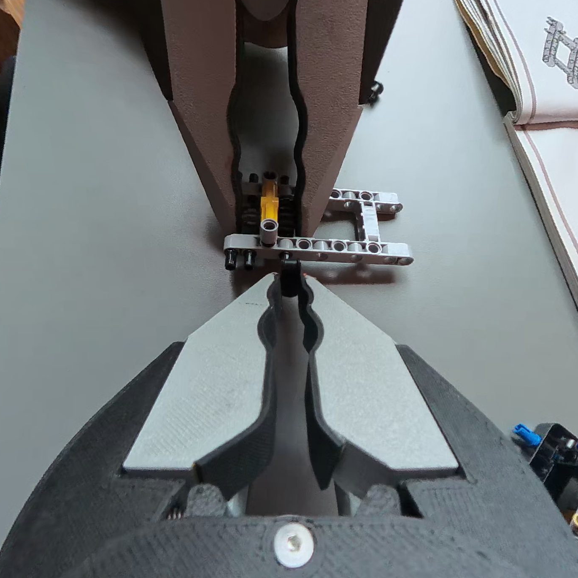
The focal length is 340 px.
<question>What's the range from the camera to the point at (479, 217) (millimetres)? Reply in plain English.</question>
<answer>Looks like 181 mm.</answer>
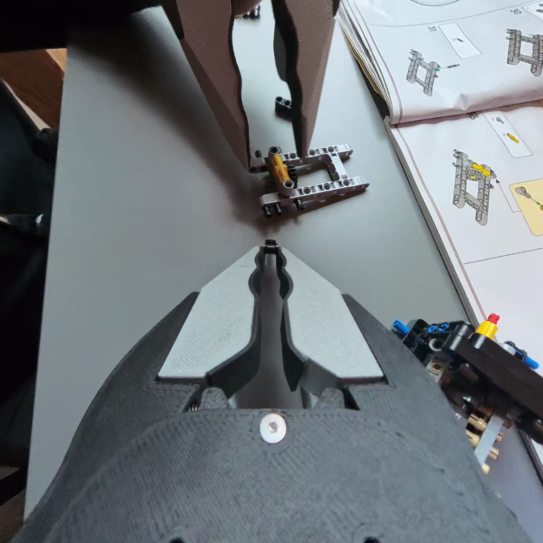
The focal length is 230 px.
<question>What's the range from the camera to the point at (178, 56) (millimetres)? Reply in plain English.</question>
<answer>Looks like 224 mm.</answer>
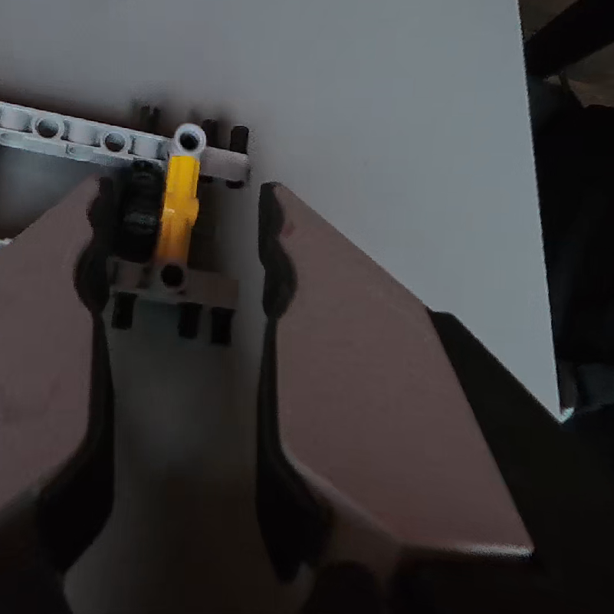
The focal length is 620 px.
<question>What's the range from the camera to the point at (392, 314) (millimetres)? Reply in plain English.</question>
<answer>Looks like 98 mm.</answer>
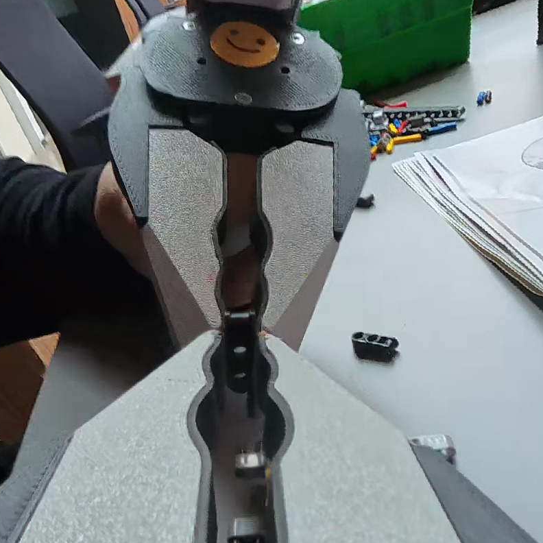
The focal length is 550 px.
<question>What's the range from the camera to the point at (191, 336) (millimetres)? Reply in plain English.</question>
<answer>Looks like 159 mm.</answer>
